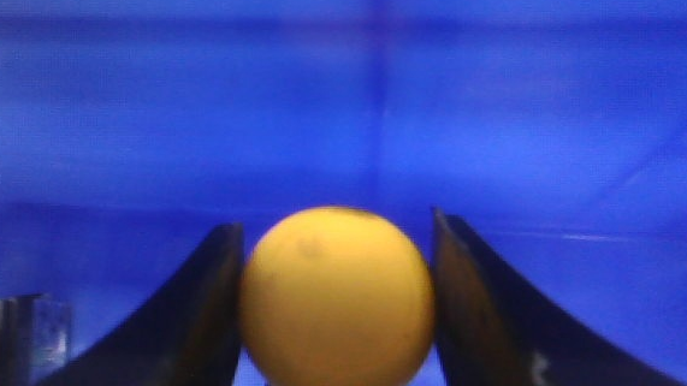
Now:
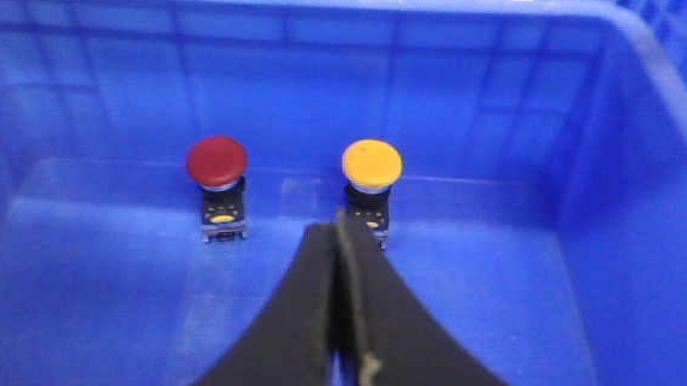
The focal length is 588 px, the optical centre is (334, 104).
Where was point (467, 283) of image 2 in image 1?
out of view
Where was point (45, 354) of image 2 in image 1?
out of view
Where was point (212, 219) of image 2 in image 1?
out of view
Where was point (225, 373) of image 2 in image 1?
on the gripper
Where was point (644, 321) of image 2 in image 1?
out of view
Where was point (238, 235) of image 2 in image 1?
out of view
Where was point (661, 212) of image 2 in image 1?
out of view
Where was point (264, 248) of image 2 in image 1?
out of view
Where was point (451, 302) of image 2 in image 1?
out of view
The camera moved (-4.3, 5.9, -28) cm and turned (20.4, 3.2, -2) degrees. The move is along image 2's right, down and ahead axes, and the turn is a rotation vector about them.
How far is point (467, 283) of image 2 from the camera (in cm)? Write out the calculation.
Same point in image 1: out of view, so can't triangulate
Estimated depth ≈ 38.6 cm
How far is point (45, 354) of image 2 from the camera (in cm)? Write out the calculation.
Same point in image 1: out of view, so can't triangulate
Estimated depth ≈ 34.6 cm
